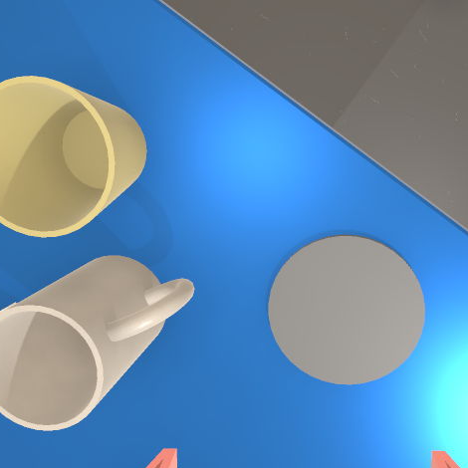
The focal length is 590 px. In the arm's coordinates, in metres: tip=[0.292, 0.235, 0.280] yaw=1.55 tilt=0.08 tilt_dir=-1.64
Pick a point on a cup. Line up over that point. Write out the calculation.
Cup: pixel (52, 155)
Where the gripper would land: (332, 260)
Offset right in the image ≈ -0.167 m
Offset up in the image ≈ 0.062 m
Image right, in the arm's axes = (cos(yaw), sin(yaw)) = (cos(1.55), sin(1.55)) = (0.021, 1.000)
Image up, in the arm's axes = (-sin(yaw), cos(yaw)) = (-1.000, 0.021)
Move = offset right × image right + offset up × image up = -0.167 × (0.021, 1.000) + 0.062 × (-1.000, 0.021) = (-0.066, -0.166) m
Goal = tip + move = (0.292, 0.235) + (-0.066, -0.166) = (0.226, 0.069) m
Distance to move = √((-0.066)² + (-0.166)²) = 0.179 m
Lined up before the move (within 0.02 m)? 0.179 ≥ 0.02, so no
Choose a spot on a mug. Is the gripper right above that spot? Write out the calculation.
Mug: pixel (55, 356)
Where the gripper would land: (332, 260)
Offset right in the image ≈ -0.161 m
Offset up in the image ≈ -0.053 m
Image right, in the arm's axes = (cos(yaw), sin(yaw)) = (cos(1.55), sin(1.55)) = (0.021, 1.000)
Image up, in the arm's axes = (-sin(yaw), cos(yaw)) = (-1.000, 0.021)
Move = offset right × image right + offset up × image up = -0.161 × (0.021, 1.000) + (-0.053) × (-1.000, 0.021) = (0.050, -0.162) m
Goal = tip + move = (0.292, 0.235) + (0.050, -0.162) = (0.342, 0.073) m
Distance to move = √(0.050² + (-0.162)²) = 0.170 m
Lined up (within 0.02 m)? 0.170 ≥ 0.02, so no
